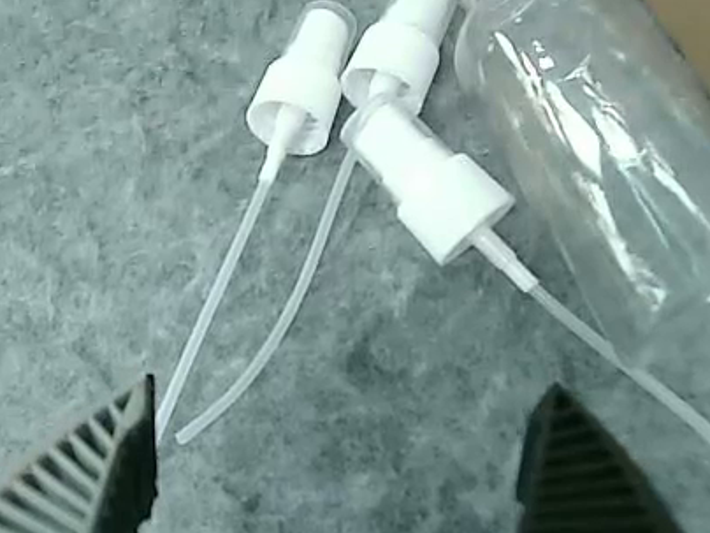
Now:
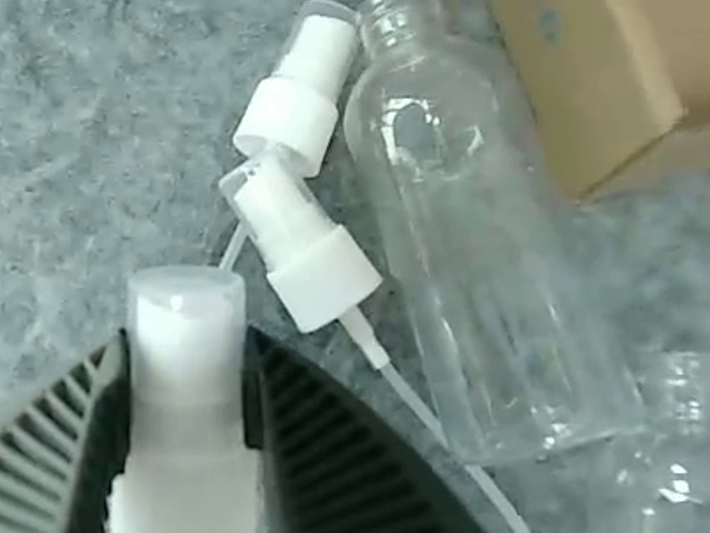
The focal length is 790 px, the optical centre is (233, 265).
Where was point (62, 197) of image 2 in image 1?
[217, 172]
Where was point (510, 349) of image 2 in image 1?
[687, 263]
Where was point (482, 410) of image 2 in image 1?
[663, 325]
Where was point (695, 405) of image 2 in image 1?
out of view
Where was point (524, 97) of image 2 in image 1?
[668, 35]
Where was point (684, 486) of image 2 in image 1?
out of view
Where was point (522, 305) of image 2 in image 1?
[695, 220]
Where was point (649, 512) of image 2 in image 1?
out of view
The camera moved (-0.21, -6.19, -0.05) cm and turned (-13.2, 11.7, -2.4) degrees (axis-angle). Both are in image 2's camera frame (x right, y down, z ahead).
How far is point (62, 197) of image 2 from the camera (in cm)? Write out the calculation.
Same point in image 1: (217, 172)
Lens distortion: small
Corrected for the turn = (217, 172) rotated by (13.2, -11.7, 2.4) degrees = (55, -31)
Shift in y = -31 - 197 = -228 px
Pixels from centre = -31 - 265 = -296 px
Depth = (focal length · move down - pixels from centre · move ahead) / shift = (790 · (-6.19) - (-296) · (-0.05)) / (-228) = (-4890.1 - 14.8) / (-228) = -4904.9 / (-228) = 21.5 cm
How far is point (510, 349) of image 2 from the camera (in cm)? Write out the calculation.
Same point in image 1: (687, 263)
Lens distortion: small
Corrected for the turn = (687, 263) rotated by (13.2, -11.7, 2.4) degrees = (503, 100)
Shift in y = 100 - 349 = -249 px
Pixels from centre = 100 - 265 = -165 px
Depth = (focal length · move down - pixels from centre · move ahead) / shift = (790 · (-6.19) - (-165) · (-0.05)) / (-249) = (-4890.1 - 8.25) / (-249) = -4898.35 / (-249) = 19.7 cm
